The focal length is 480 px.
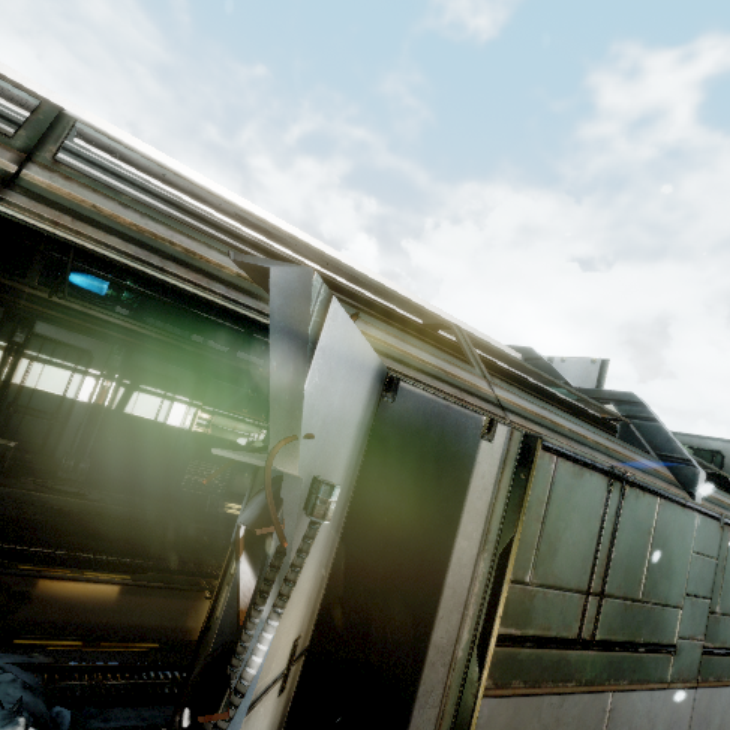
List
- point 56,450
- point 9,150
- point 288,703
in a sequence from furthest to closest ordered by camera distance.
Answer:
point 56,450
point 288,703
point 9,150

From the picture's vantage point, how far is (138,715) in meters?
3.95

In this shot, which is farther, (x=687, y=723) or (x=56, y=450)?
(x=56, y=450)

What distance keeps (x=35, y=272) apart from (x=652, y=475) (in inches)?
358

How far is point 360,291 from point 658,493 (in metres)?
3.44

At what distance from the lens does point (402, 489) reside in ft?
10.2

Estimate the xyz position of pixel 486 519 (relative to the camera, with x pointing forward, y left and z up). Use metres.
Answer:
(3.60, -0.87, -1.12)

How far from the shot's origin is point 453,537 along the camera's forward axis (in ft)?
11.2

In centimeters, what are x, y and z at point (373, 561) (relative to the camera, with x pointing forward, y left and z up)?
(300, -4, -121)

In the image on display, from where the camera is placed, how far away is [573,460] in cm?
396

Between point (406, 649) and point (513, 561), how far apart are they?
982mm

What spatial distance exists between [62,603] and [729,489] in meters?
12.2

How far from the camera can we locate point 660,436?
652 centimetres

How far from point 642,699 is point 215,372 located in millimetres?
8107

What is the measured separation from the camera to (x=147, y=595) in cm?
614

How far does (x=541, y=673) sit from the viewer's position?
3.82 meters

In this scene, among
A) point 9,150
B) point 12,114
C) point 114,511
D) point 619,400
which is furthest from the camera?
point 114,511

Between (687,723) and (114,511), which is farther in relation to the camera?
(114,511)

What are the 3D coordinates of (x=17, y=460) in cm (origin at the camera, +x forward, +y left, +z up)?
(850, 647, -178)

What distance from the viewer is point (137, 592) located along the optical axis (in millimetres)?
6118

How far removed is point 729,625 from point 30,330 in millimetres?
11391

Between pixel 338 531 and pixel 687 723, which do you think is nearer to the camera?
pixel 338 531

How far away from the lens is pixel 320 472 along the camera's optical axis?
2.06m
